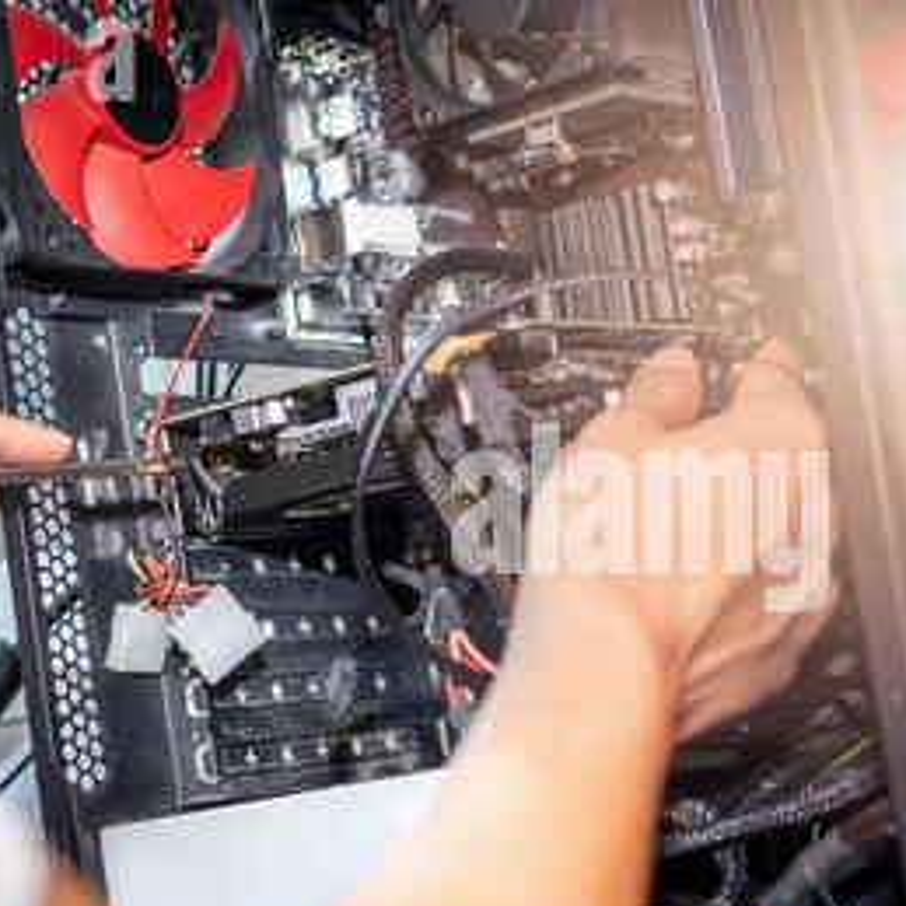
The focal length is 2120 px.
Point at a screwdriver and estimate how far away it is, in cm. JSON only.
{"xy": [75, 473], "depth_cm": 82.7}
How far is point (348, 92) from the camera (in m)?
0.938
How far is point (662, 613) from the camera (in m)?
0.687
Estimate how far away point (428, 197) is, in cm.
92.2
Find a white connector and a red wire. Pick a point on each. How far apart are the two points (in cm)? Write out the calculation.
White connector: at (218, 634), depth: about 87.4 cm
Red wire: at (176, 376), depth: about 90.2 cm
Offset across the image: about 11.2 cm
Depth offset = 90.2 - 87.4 = 2.8 cm
Total distance = sqrt(offset across the image^2 + depth offset^2) = sqrt(11.2^2 + 2.8^2) = 11.5 cm
